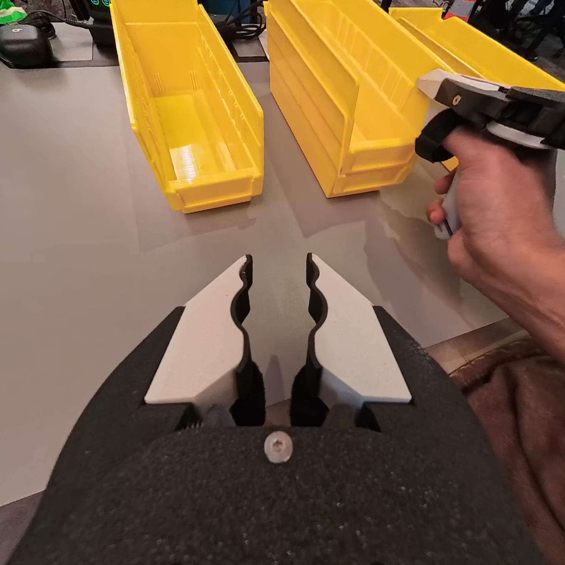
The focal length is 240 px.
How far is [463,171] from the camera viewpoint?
0.19 metres

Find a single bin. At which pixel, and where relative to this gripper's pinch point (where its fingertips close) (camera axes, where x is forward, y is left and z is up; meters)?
(189, 122), offset (0.200, 0.138, 0.223)

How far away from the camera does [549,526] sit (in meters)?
0.18

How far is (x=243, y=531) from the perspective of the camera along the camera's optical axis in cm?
3.9

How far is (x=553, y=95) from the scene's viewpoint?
0.15 metres

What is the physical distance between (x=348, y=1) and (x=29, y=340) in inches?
20.69

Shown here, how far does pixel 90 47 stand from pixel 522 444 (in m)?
0.82

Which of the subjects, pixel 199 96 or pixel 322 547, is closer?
pixel 322 547

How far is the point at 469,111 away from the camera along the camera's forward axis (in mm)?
168

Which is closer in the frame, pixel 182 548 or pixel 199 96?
pixel 182 548

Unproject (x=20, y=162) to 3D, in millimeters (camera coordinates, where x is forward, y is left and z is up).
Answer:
(286, 316, 145)

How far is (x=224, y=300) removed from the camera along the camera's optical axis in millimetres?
97

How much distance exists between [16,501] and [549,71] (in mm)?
3940

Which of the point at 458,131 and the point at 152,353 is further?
the point at 458,131

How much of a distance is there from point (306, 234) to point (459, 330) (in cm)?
18.8

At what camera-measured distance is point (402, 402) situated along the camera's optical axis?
0.205 ft

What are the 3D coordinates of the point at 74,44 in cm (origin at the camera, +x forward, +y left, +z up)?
(42.7, 37.6, 42.9)

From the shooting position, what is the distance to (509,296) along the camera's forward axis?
178mm

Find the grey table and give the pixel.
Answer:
(76, 275)
